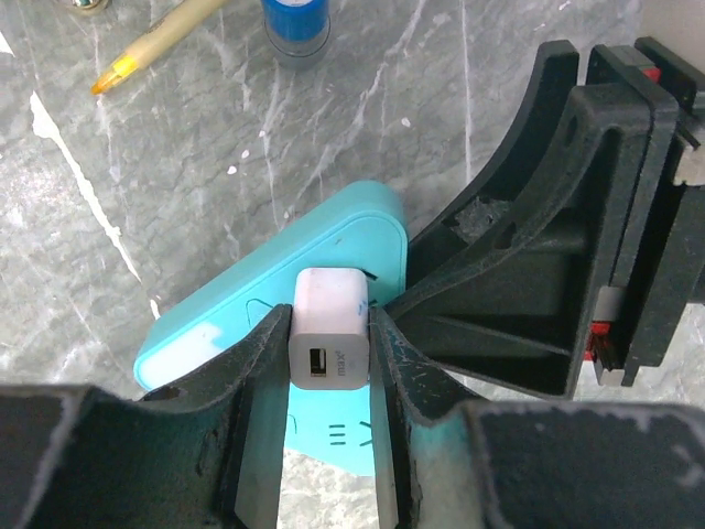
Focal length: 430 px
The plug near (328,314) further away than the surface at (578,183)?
yes
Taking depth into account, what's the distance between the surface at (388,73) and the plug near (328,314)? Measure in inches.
It comes to 5.7 in.
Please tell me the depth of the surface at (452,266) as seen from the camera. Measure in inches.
The camera is 5.7 in from the surface at (452,266).
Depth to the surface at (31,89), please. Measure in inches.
I'd estimate 8.0 in.
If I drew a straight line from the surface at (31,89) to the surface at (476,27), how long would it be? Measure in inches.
They're about 8.7 in apart.
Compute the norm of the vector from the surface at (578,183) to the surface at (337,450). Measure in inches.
That's roughly 6.4 in.
